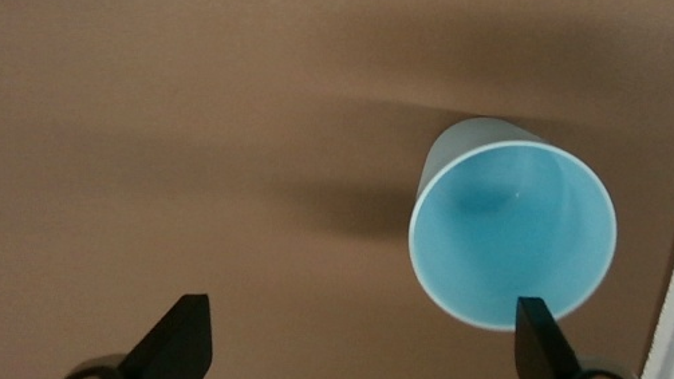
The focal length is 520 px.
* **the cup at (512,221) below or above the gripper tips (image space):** above
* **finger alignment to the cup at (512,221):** 7.0 cm right, 0.7 cm up
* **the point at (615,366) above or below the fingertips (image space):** below
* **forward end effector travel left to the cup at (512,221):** 10.1 cm
